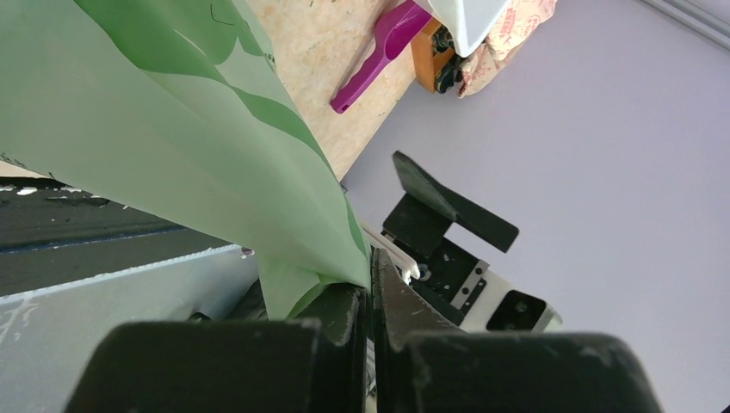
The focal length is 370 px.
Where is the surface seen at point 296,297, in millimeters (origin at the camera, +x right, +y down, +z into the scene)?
(-21, 25, 104)

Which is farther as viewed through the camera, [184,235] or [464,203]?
[184,235]

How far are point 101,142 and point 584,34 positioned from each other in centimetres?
96.9

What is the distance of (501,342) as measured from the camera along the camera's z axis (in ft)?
0.107

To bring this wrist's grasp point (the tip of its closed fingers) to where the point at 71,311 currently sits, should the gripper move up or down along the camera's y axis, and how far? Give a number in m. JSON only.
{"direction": "down", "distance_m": 0.096}

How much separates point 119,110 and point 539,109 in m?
0.899

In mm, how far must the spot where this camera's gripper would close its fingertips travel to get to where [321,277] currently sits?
46

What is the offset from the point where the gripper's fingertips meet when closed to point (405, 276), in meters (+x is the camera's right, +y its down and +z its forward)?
(0.029, 0.039, 0.162)

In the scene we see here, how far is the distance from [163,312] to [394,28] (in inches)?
21.93

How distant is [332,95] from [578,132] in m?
0.580

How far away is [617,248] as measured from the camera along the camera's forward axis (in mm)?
813

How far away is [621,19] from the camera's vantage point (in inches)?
31.15

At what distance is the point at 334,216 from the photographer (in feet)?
0.361

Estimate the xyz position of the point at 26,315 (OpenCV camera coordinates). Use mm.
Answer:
(-334, 105, 356)

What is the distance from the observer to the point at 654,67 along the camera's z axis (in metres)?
0.779

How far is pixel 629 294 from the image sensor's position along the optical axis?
2.656 feet

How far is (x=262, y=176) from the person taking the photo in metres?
0.099

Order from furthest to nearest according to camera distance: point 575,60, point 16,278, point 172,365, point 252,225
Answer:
1. point 575,60
2. point 16,278
3. point 252,225
4. point 172,365

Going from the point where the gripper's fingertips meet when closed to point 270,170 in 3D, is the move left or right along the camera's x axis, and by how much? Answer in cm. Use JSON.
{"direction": "left", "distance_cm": 2.7}

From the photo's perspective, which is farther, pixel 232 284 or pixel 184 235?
pixel 232 284

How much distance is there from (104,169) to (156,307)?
549 mm

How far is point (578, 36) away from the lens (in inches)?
32.14

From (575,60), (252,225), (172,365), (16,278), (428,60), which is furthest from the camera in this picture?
(575,60)

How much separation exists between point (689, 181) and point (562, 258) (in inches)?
11.74

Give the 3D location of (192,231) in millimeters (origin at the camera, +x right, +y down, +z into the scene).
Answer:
(-241, 34, 499)

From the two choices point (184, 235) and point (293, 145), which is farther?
point (184, 235)

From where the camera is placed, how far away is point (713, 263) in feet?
2.514
